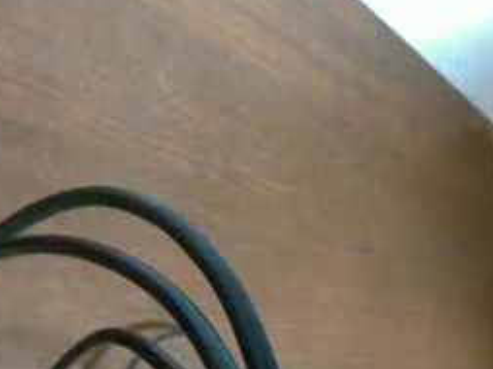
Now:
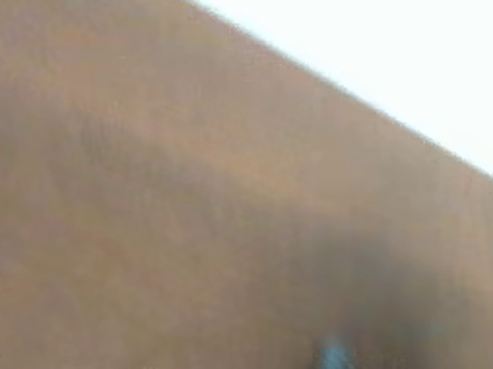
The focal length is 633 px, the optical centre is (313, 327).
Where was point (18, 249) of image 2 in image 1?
out of view
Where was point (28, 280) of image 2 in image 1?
out of view
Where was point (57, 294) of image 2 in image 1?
out of view
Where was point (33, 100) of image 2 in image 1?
out of view
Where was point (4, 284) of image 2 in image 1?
out of view
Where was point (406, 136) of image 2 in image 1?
out of view
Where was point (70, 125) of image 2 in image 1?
out of view
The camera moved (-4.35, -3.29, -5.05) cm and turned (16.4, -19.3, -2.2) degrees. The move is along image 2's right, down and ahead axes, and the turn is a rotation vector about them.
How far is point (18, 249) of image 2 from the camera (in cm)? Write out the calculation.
In image 1: out of view, so can't triangulate
Depth by eye ≈ 30.4 cm
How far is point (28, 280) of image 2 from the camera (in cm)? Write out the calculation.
In image 1: out of view, so can't triangulate
Depth by eye ≈ 30.2 cm
